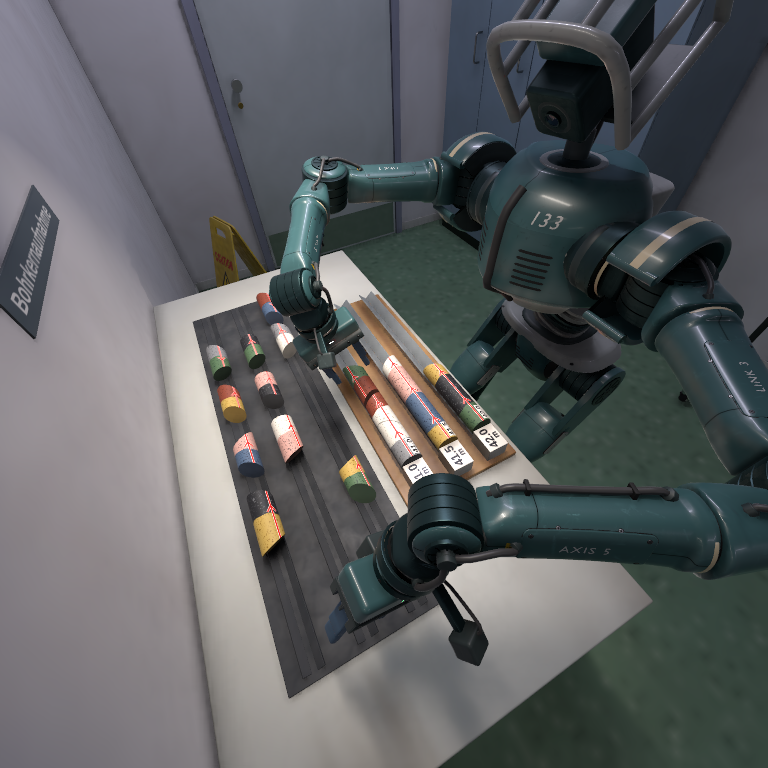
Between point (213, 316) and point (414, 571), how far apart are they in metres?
0.92

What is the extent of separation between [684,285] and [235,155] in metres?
2.35

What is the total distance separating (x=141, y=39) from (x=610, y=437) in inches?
108.91

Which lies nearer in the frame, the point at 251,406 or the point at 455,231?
the point at 251,406

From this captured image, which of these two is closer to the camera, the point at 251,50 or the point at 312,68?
the point at 251,50

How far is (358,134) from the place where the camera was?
91.15 inches

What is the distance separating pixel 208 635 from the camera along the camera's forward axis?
524 millimetres

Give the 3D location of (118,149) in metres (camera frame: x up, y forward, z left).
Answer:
(1.074, 1.670, 1.216)

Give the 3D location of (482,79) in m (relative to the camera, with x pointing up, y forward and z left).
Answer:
(1.690, 2.024, -0.547)

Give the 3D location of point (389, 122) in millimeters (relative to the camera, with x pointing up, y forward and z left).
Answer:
(1687, 2353, -35)

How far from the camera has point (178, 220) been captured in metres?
2.19

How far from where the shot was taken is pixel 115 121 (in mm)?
1790

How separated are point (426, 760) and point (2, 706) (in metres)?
0.43

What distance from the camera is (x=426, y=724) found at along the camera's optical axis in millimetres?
452

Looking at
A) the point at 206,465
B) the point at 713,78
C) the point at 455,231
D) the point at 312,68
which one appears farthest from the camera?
the point at 455,231

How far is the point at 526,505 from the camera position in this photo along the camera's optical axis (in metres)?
0.29

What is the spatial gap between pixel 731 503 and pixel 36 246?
0.86 m

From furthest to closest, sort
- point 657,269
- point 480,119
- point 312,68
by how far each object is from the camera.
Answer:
point 480,119, point 312,68, point 657,269

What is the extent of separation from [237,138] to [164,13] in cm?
52.4

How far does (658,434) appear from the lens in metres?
1.61

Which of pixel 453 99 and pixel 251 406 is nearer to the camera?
pixel 251 406

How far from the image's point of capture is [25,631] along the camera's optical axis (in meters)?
0.27

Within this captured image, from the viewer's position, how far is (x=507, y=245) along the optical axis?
0.61 metres
